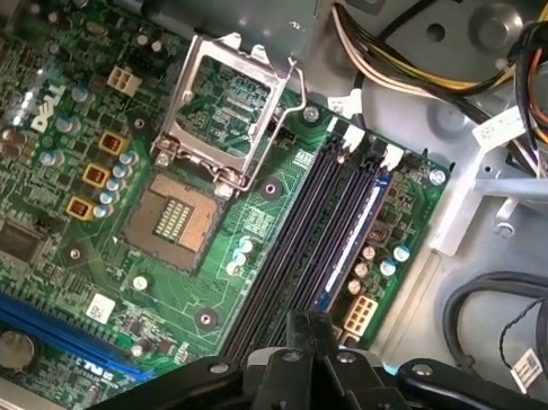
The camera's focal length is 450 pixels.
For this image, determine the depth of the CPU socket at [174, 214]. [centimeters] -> 22.7 cm
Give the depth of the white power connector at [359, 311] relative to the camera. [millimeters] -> 220 mm
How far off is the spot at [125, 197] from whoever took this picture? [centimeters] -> 22.7 cm
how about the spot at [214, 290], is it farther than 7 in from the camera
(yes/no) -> yes
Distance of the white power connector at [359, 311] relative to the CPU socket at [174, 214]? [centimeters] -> 10.4 cm
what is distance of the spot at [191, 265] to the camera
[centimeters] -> 22.6 cm
